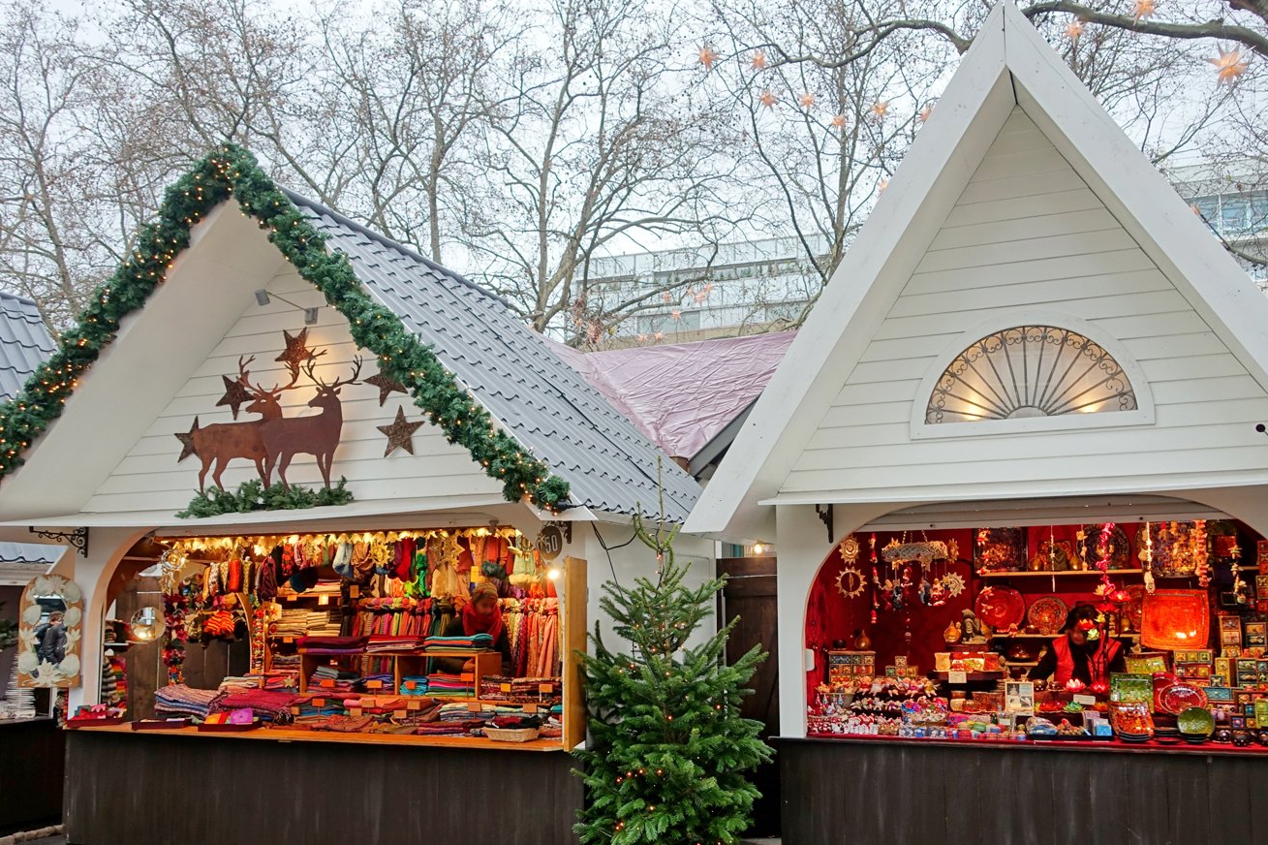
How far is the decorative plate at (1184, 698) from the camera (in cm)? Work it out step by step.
Endpoints: (1155, 708), (1204, 692)
Real size ~ 36.7 cm
Size in the image = sqrt((1204 - 1155)**2 + (708 - 692)**2) = 52 px
Focal length ~ 1050 px
Distance from the camera = focal length * real size / size in the image = 1050 * 36.7 / 52 = 741.1 cm
